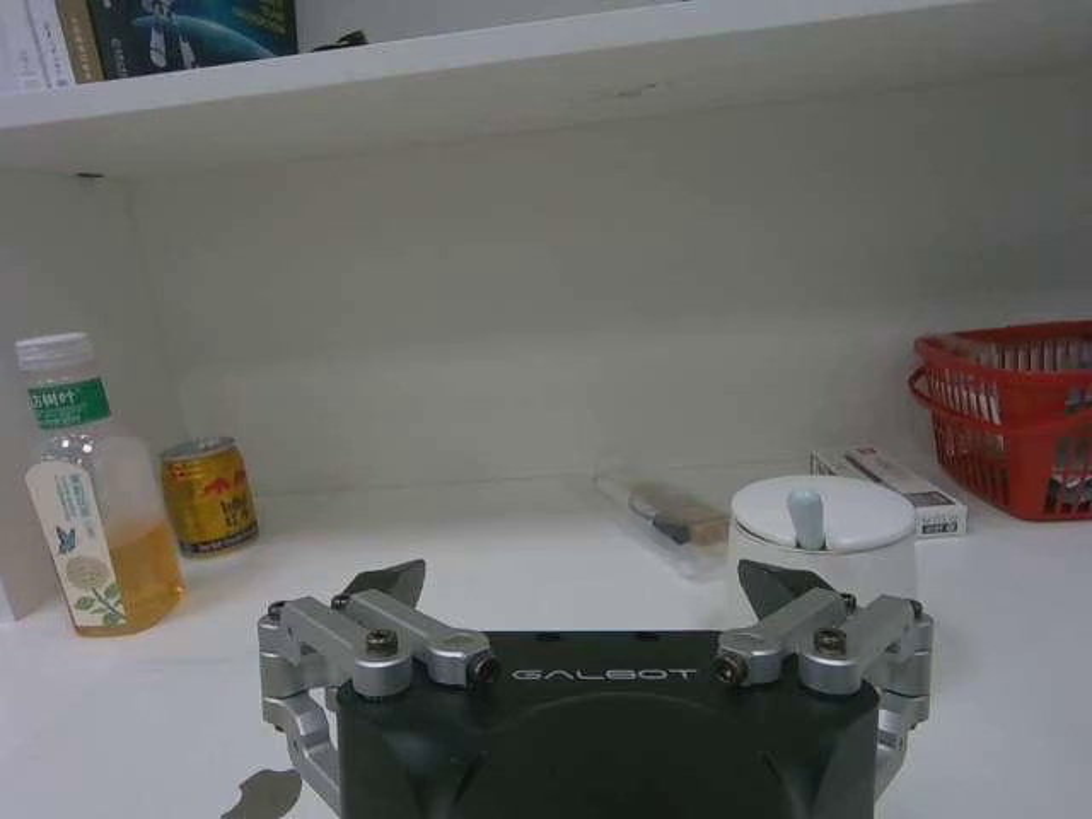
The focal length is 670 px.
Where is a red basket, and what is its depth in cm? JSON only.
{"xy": [1010, 418], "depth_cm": 46.8}
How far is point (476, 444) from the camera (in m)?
0.68
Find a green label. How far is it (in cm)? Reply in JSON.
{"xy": [70, 403], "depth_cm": 42.7}
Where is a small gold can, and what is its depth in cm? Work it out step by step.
Position in the image: (210, 495)
Endpoints: (192, 440), (224, 550)
Size in the image = √((224 - 192)² + (550 - 440)²) = 115 px
True size ≈ 9.8 cm
Distance from the camera = focal length · true size / size in the image = 670 · 9.8 / 115 = 57.1 cm
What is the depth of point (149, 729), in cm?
34.0
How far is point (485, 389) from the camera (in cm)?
65.9
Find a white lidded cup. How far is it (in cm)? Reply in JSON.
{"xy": [819, 534], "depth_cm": 28.4}
